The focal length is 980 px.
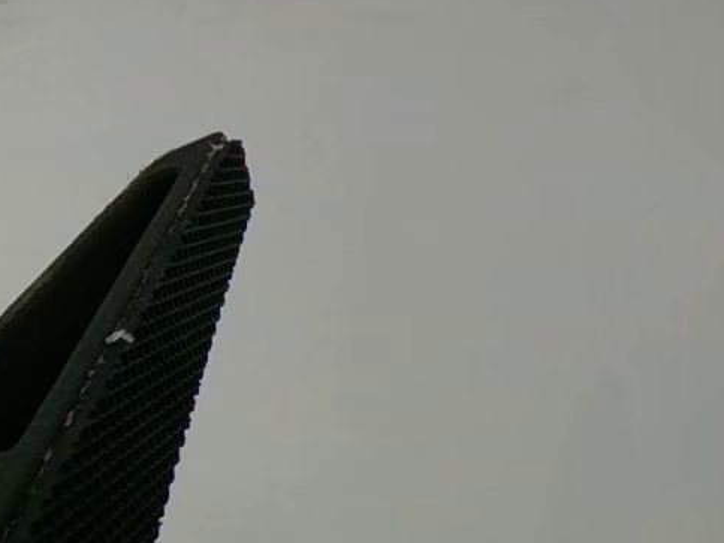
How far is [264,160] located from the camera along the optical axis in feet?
1.205

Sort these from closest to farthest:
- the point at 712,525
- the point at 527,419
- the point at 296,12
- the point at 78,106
the point at 712,525, the point at 527,419, the point at 78,106, the point at 296,12

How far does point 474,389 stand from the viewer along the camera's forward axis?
275 millimetres

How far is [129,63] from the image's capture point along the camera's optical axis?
16.95 inches

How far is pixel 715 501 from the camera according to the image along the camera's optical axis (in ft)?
0.776

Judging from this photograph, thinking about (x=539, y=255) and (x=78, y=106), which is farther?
(x=78, y=106)

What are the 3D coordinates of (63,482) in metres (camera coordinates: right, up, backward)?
(-0.023, -0.017, -0.085)

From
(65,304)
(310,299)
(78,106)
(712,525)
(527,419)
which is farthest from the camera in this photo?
(78,106)

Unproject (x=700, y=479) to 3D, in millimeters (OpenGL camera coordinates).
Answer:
(87, -53, -242)

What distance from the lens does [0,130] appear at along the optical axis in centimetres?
40.3

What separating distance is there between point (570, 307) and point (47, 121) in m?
0.226

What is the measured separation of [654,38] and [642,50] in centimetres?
1.1

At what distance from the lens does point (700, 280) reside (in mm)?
292

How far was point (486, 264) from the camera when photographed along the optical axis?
31.1cm

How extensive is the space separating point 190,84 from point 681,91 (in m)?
0.199

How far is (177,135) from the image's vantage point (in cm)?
38.5

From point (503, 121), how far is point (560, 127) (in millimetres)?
22

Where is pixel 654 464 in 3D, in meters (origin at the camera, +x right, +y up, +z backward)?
(0.076, -0.050, -0.248)

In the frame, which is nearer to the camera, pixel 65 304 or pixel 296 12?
pixel 65 304

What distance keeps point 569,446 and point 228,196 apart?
160mm

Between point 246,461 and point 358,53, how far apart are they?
0.678ft

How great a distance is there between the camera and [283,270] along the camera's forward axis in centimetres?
32.2

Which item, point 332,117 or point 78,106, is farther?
point 78,106
